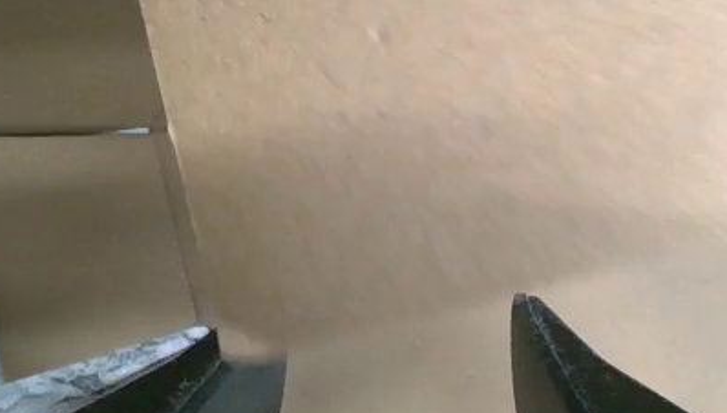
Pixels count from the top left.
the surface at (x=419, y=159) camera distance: 7.8 centimetres
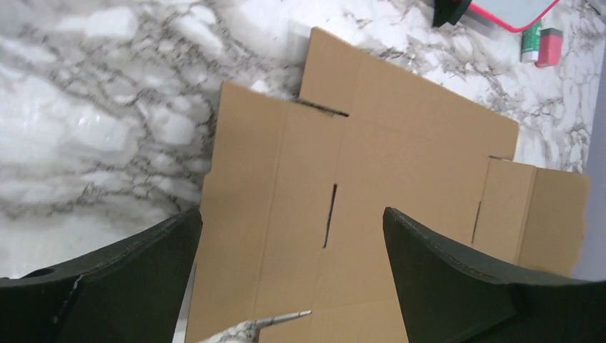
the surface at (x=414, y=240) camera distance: 10.7 centimetres
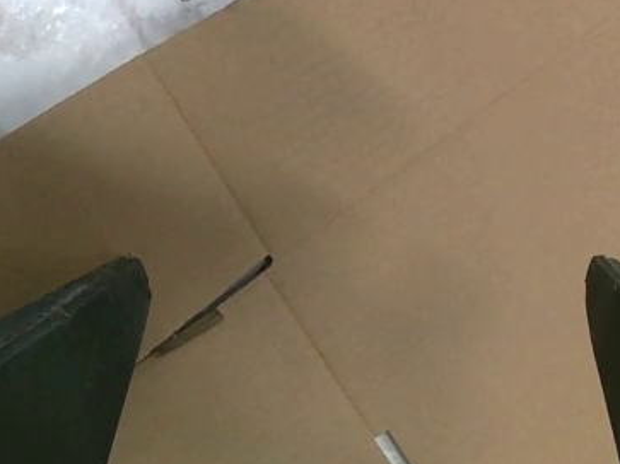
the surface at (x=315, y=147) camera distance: 18.5 centimetres
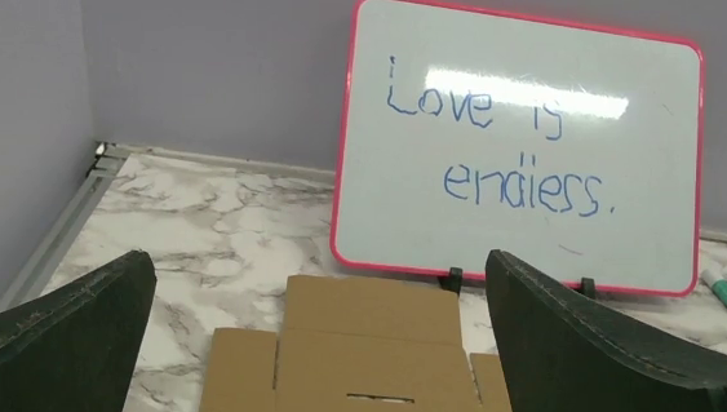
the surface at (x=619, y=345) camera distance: 8.5 centimetres
